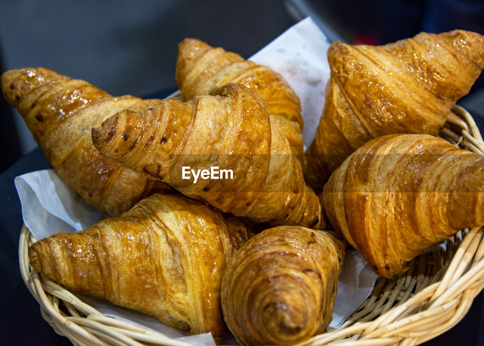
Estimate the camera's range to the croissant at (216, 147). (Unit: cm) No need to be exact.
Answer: approximately 35 cm
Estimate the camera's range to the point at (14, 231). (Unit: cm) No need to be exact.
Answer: approximately 48 cm
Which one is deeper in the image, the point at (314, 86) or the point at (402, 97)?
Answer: the point at (314, 86)
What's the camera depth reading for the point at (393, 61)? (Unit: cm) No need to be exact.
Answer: approximately 40 cm
